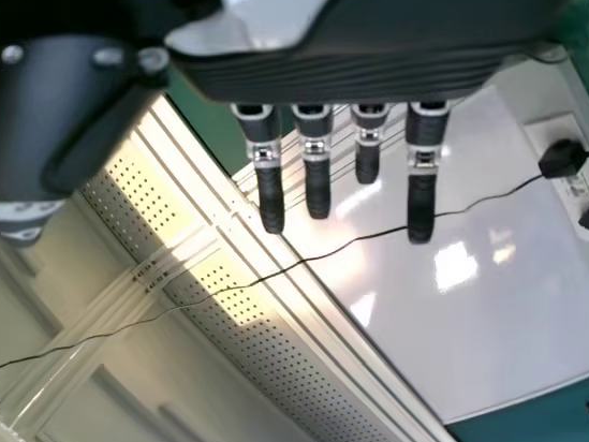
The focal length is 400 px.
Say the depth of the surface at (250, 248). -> 82.2 cm
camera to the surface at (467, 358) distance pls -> 77.9 cm
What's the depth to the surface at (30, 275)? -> 75.6 cm
